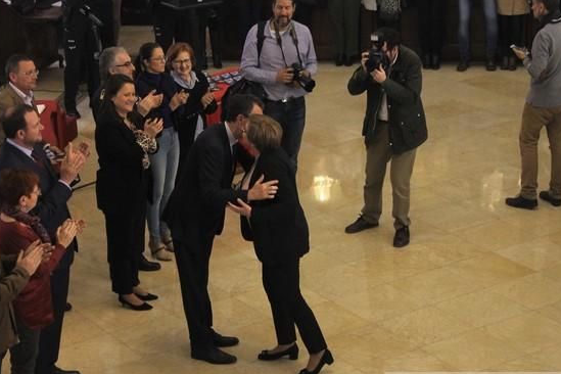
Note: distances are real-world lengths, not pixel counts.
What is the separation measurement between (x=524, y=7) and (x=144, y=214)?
6.20 m

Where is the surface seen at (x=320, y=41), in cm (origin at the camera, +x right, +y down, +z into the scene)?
(42, -154, 1301)

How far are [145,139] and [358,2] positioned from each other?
19.4ft

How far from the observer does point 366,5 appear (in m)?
12.6

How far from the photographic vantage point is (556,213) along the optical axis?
8.68 metres

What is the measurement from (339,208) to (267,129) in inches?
113

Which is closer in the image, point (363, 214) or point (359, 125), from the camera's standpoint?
point (363, 214)

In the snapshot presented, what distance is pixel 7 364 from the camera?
22.1 ft

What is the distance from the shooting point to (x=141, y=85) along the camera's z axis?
300 inches

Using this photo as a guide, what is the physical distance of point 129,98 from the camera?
6846 millimetres

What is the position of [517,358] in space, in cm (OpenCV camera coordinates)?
(129, 93, 665)

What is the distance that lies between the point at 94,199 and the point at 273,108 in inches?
62.7

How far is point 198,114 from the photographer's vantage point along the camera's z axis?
796 centimetres

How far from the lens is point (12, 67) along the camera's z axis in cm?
728

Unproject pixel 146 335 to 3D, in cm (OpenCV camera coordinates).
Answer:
(-76, 85, 702)

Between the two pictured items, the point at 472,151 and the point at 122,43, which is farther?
the point at 122,43

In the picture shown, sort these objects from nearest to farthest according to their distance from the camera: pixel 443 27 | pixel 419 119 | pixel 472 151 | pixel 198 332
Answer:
pixel 198 332 → pixel 419 119 → pixel 472 151 → pixel 443 27

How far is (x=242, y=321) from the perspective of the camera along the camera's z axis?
23.5 feet

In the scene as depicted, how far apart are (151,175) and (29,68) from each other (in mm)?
959

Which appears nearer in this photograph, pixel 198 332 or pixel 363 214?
pixel 198 332

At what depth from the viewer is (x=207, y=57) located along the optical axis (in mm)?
13268

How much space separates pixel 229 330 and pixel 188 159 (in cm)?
120

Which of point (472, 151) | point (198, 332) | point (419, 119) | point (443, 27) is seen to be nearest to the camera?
point (198, 332)
